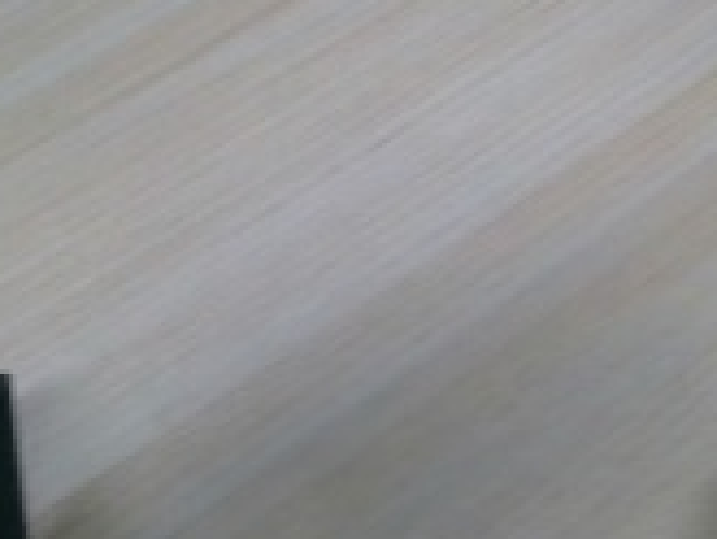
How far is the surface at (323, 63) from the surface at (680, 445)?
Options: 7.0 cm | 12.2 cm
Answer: 7.0 cm
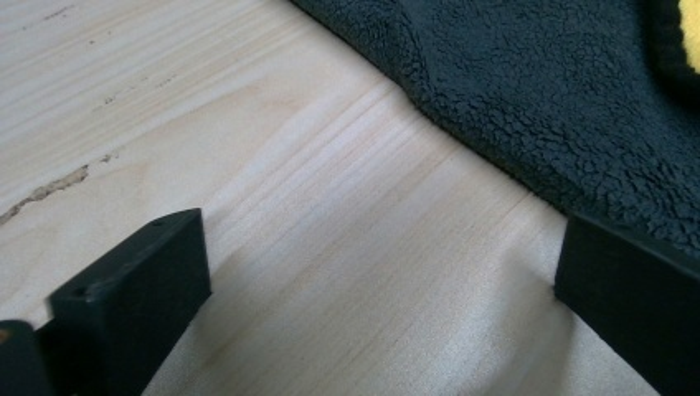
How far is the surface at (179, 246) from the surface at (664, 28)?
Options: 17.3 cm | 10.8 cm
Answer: 17.3 cm
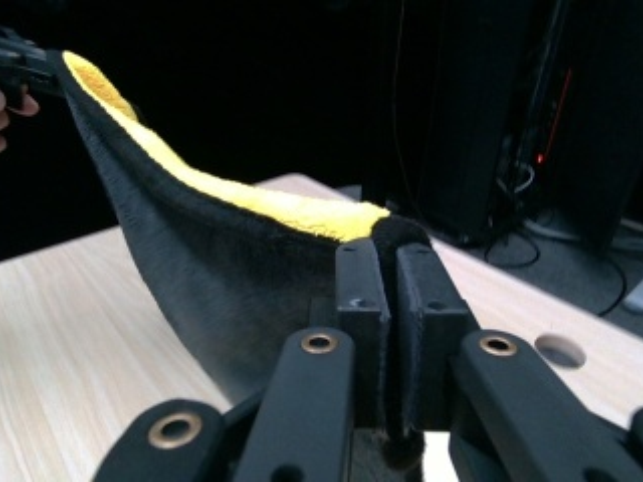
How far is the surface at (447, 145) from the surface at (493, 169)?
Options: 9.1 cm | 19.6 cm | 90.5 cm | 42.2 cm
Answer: 19.6 cm
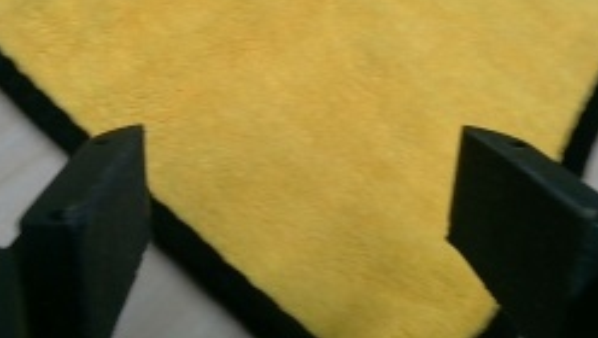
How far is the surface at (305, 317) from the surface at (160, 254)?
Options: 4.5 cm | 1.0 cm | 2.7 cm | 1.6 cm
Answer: 4.5 cm
